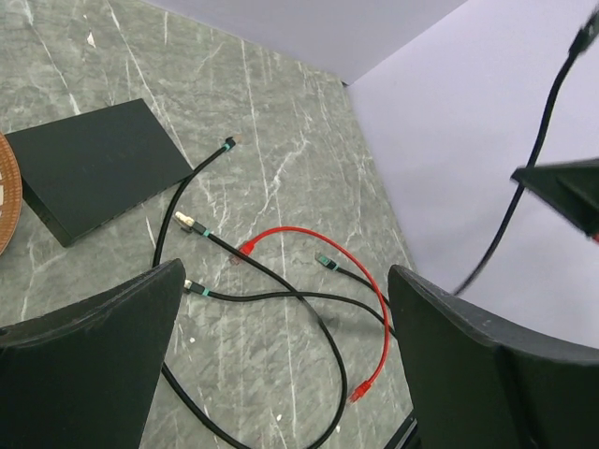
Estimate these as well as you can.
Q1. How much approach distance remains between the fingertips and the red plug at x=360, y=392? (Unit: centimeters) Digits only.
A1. 6.5

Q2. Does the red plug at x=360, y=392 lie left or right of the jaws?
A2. right

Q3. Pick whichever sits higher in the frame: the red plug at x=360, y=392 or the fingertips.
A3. the fingertips

